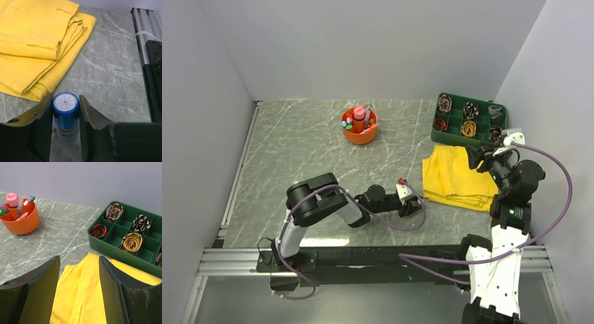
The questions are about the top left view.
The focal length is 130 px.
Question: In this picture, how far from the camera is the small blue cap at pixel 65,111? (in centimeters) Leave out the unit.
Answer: 9.3

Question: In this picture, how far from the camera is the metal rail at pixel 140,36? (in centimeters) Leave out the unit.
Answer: 35.7

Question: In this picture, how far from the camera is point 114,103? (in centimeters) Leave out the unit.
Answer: 22.7

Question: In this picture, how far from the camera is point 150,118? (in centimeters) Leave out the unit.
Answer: 22.1

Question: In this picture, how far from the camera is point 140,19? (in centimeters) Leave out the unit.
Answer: 42.5

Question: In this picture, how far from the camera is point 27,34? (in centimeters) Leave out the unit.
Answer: 26.2

